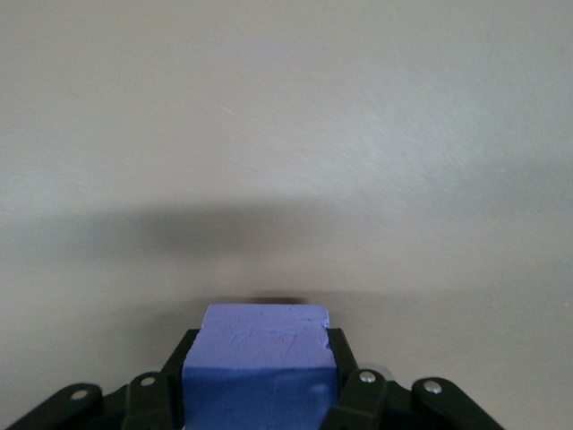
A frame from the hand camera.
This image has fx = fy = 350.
Operator: Between the surface at (48, 262) and the surface at (554, 416), how far is it? No need to be exact.
Robot: 307 millimeters
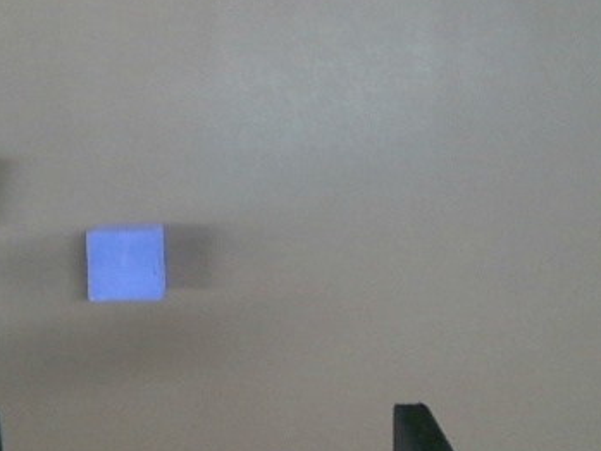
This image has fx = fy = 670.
Operator: Between the surface at (460, 112) and the surface at (245, 407), how far is it? No need to be exact.
Robot: 337 millimeters
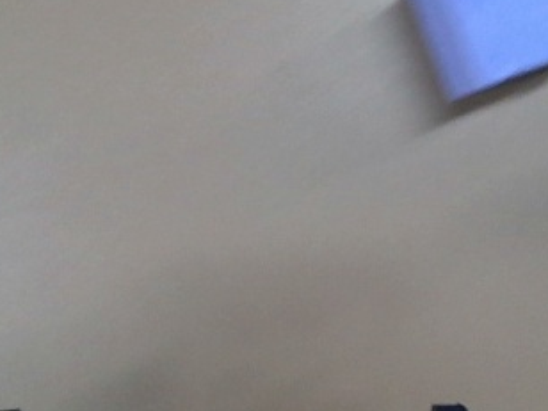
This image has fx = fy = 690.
Operator: Between the surface at (340, 137) and the surface at (367, 173), how far is it? No need to be exact.
Robot: 22 millimeters
